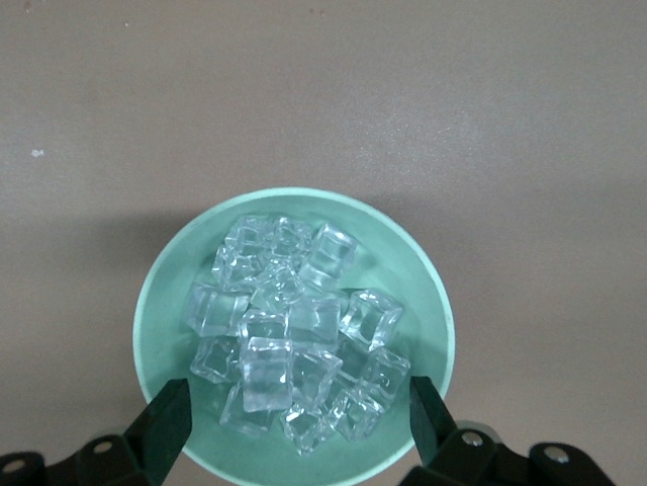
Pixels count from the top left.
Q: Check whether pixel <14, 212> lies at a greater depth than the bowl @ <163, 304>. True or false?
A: True
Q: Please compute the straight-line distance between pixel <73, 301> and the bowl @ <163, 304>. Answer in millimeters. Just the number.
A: 79
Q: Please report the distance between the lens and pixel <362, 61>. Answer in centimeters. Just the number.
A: 20
